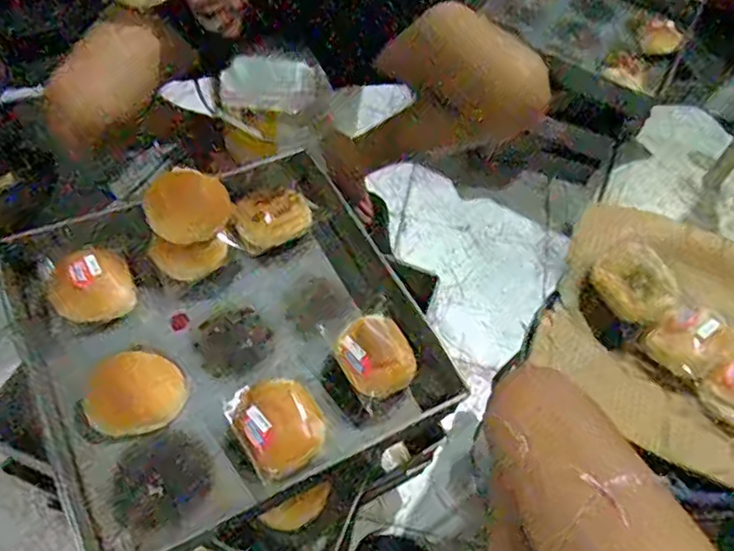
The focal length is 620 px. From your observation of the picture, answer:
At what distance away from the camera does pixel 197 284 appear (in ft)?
2.601

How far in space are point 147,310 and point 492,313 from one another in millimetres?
680

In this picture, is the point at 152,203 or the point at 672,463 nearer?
the point at 672,463

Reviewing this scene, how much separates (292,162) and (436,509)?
56.5cm

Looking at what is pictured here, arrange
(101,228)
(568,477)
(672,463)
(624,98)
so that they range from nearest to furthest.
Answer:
1. (568,477)
2. (672,463)
3. (101,228)
4. (624,98)

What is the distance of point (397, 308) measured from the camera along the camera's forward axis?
74.6 cm

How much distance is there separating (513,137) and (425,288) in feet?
2.349

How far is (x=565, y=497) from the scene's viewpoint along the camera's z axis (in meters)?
0.495

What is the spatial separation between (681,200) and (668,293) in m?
0.704

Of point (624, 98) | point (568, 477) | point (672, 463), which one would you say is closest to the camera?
point (568, 477)

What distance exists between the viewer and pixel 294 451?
2.155ft

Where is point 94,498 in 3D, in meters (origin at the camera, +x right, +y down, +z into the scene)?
(-0.276, 0.226, 0.629)

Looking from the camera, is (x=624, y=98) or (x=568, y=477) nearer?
(x=568, y=477)

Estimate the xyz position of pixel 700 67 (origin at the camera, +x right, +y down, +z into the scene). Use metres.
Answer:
(0.782, -0.488, 1.458)

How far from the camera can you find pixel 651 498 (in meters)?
0.484

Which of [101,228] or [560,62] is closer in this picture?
[101,228]

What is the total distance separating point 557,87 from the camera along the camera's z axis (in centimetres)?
130.5

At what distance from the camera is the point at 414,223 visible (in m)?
1.318

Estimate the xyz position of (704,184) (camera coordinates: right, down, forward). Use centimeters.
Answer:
(71.9, -19.4, 132.4)

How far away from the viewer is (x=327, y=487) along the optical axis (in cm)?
74.9

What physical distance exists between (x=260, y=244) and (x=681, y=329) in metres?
0.528

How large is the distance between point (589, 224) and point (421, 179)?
0.643m

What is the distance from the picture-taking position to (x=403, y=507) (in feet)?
3.127
